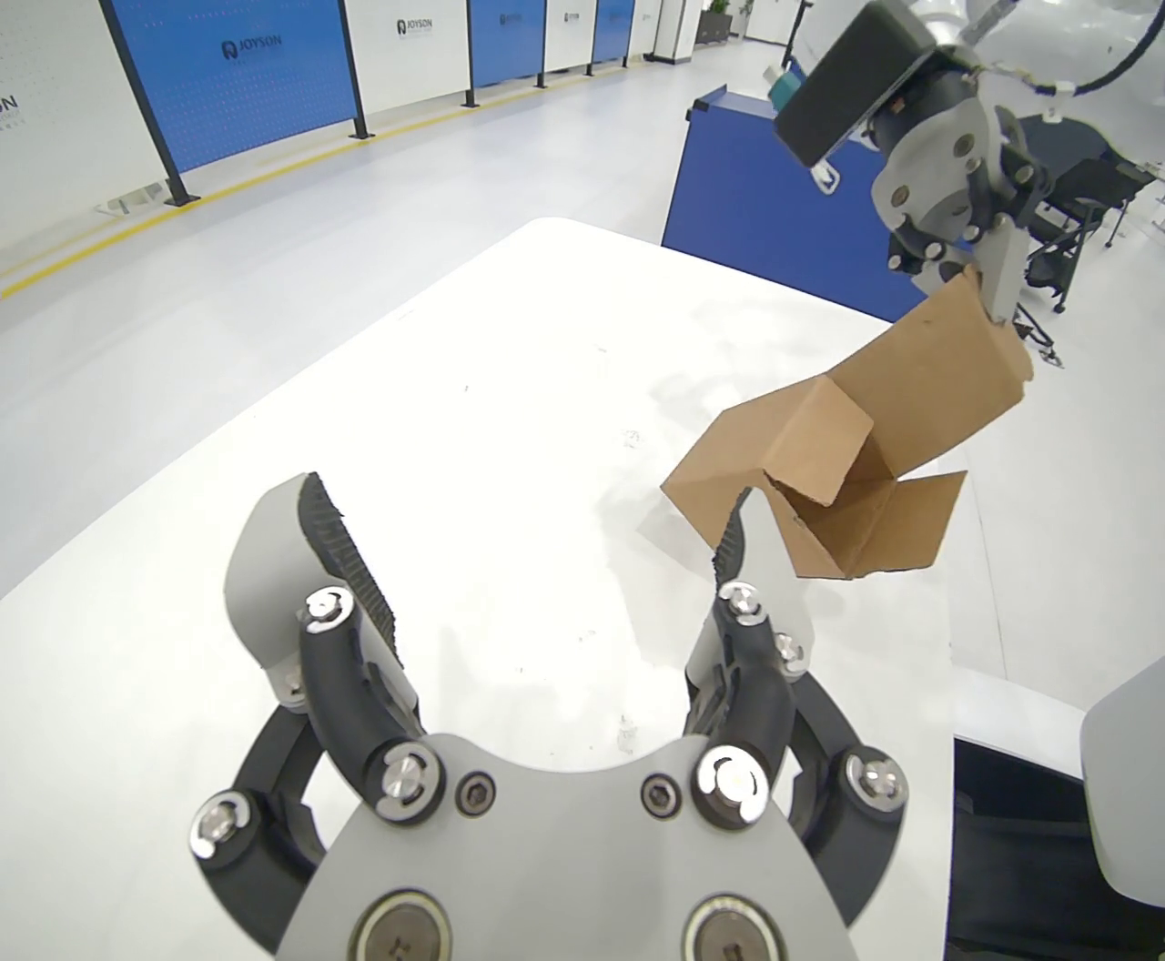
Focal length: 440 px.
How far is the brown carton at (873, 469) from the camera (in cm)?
25.6
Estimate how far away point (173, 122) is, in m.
2.050
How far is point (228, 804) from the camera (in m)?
0.067
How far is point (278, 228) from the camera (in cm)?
209.0
